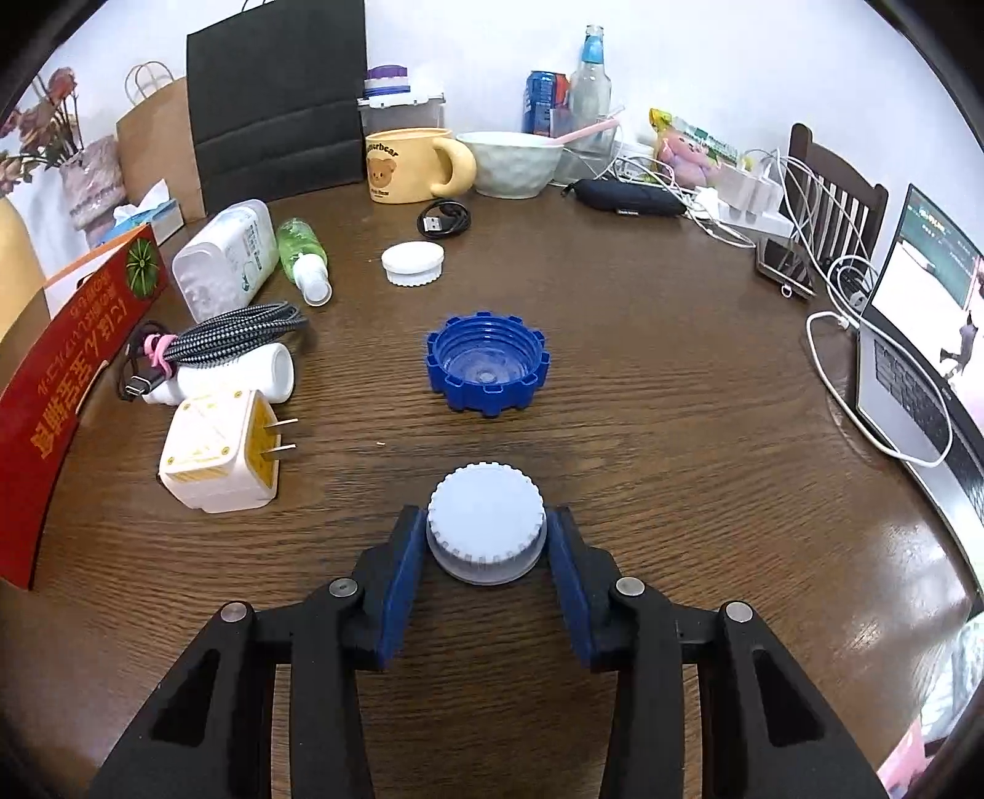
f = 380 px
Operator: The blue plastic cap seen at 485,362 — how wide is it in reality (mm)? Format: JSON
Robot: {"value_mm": 50}
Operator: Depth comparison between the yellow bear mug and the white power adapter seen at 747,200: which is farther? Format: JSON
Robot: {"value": "white power adapter"}
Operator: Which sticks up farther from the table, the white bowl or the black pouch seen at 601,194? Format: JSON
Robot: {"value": "white bowl"}
